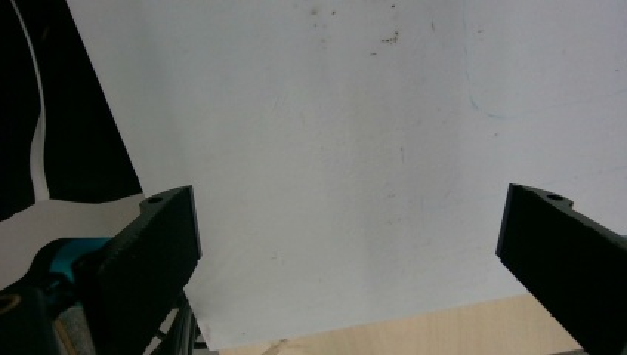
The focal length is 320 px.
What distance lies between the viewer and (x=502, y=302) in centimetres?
36.0

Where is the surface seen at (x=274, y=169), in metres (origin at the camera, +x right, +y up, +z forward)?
(-0.034, 0.007, 0.287)

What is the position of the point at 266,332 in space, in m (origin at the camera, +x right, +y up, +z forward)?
(-0.050, -0.167, 0.345)

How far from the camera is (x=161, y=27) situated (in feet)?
0.820

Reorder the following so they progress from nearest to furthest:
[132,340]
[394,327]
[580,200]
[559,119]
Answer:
[132,340] → [559,119] → [580,200] → [394,327]

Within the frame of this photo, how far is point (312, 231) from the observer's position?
1.008 feet

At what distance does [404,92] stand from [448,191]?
0.102 metres

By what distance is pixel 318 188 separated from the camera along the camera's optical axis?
0.964 feet

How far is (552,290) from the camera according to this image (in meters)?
0.080

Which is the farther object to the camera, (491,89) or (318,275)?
(318,275)

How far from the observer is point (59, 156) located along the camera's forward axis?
37.3 cm

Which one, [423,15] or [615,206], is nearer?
[423,15]

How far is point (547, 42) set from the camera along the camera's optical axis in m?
0.260

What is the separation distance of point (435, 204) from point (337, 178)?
96mm

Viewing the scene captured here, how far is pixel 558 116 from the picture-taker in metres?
0.279

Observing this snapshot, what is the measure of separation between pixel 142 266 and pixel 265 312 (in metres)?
0.295

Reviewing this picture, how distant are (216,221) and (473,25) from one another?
0.907 ft

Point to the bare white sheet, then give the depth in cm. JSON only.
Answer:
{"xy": [333, 148], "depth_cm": 28.2}
